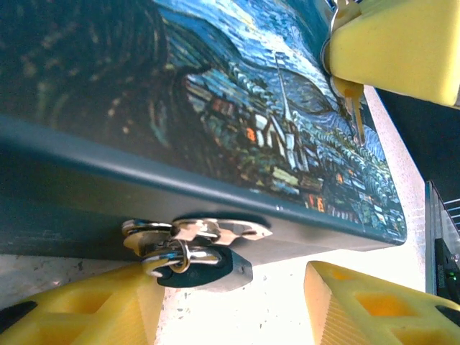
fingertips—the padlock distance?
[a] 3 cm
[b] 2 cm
[b]

